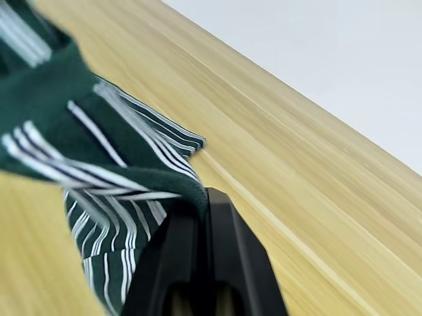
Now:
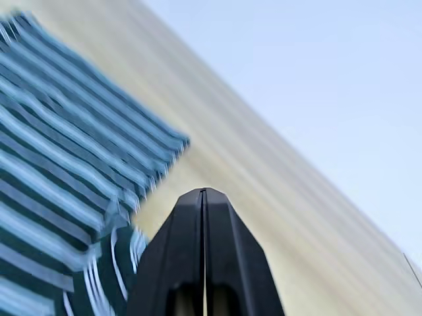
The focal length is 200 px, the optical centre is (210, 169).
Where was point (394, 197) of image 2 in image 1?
out of view
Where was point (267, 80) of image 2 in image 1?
[299, 115]
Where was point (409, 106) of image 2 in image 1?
out of view
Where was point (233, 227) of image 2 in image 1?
on the gripper
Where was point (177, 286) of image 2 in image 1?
on the gripper
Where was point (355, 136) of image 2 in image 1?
out of view
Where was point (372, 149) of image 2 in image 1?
out of view
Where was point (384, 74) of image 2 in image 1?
out of view
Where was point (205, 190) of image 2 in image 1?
on the gripper
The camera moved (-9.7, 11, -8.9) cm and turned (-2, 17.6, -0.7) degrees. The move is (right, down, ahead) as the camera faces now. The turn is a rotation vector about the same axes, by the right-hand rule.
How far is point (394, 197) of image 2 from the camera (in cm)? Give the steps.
Match in image 1: out of view, so can't triangulate
Depth ≈ 51.2 cm
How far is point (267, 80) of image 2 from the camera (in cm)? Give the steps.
Match in image 1: (299, 115)
Lens distortion: small
Corrected for the turn = (299, 115) rotated by (2, -17.6, 0.7) degrees = (234, 113)
Parallax in x = 234 - 267 = -33 px
Pixels from centre = 234 - 210 = 24 px
Depth = (focal length · move right - pixels from centre · move ahead) / parallax = (200 · (-9.7) - 24 · (-8.9)) / (-33) = (-1940 - (-213.6)) / (-33) = -1726.4 / (-33) = 52.3 cm
